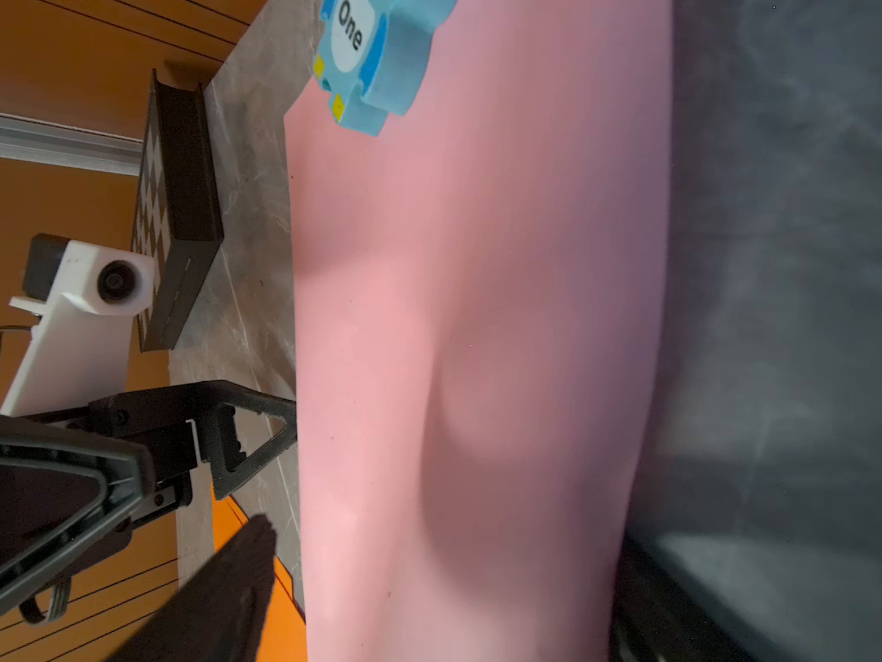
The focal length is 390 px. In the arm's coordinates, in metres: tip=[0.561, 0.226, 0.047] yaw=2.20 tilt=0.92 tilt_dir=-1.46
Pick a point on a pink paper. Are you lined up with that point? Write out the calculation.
Pink paper: at (478, 229)
Where the gripper would land if lowered straight down: (511, 492)
Offset right in the picture ≈ -0.012 m
Offset up in the picture ≈ 0.073 m
Picture right, in the arm's axes = (cos(yaw), sin(yaw)) = (cos(2.20), sin(2.20)) = (-0.589, 0.808)
Picture up, in the arm's axes = (-sin(yaw), cos(yaw)) = (-0.808, -0.589)
Move = offset right * picture right + offset up * picture up = -0.012 * (-0.589, 0.808) + 0.073 * (-0.808, -0.589) = (-0.052, -0.053) m
New position = tip + move = (0.561, 0.226) + (-0.052, -0.053) = (0.509, 0.173) m
Length of the move = sqrt((-0.052)^2 + (-0.053)^2) = 0.074 m
Lined up (within 0.02 m)? 0.074 >= 0.02, so no
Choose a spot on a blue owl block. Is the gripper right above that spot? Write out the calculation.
Blue owl block: at (381, 14)
Where the gripper would land if lowered straight down: (511, 492)
Offset right in the picture ≈ -0.042 m
Offset up in the picture ≈ 0.139 m
Picture right, in the arm's axes = (cos(yaw), sin(yaw)) = (cos(2.20), sin(2.20)) = (-0.589, 0.808)
Picture up, in the arm's axes = (-sin(yaw), cos(yaw)) = (-0.808, -0.589)
Move = offset right * picture right + offset up * picture up = -0.042 * (-0.589, 0.808) + 0.139 * (-0.808, -0.589) = (-0.088, -0.116) m
New position = tip + move = (0.561, 0.226) + (-0.088, -0.116) = (0.473, 0.110) m
Length of the move = sqrt((-0.088)^2 + (-0.116)^2) = 0.146 m
Lined up (within 0.02 m)? 0.146 >= 0.02, so no
